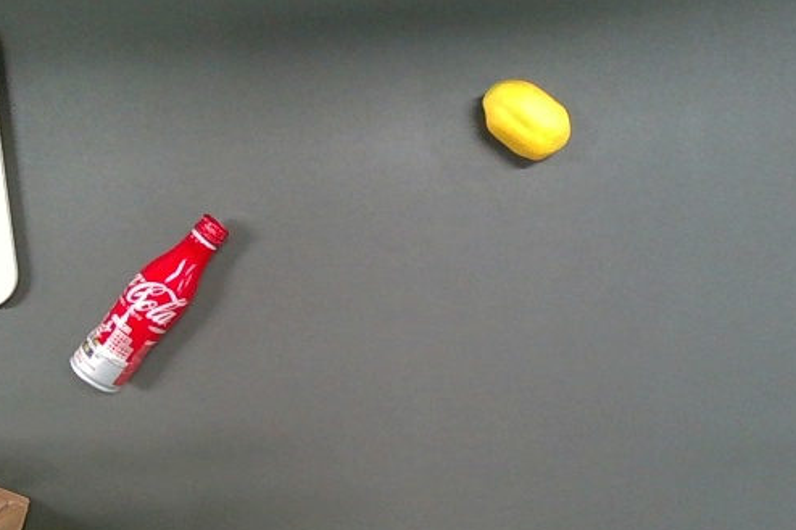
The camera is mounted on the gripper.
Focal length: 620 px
Toward the yellow lemon at 527,121: must the bottle at 158,293 shift left or right in the frame?
(1) left
(2) right
(2) right
Does the width of the bottle at 158,293 fall short of 4 centimetres?
(1) Yes
(2) No
(2) No
To reach the yellow lemon at 527,121, which vertical direction in the picture must the bottle at 158,293 travel?
(1) up
(2) down
(1) up
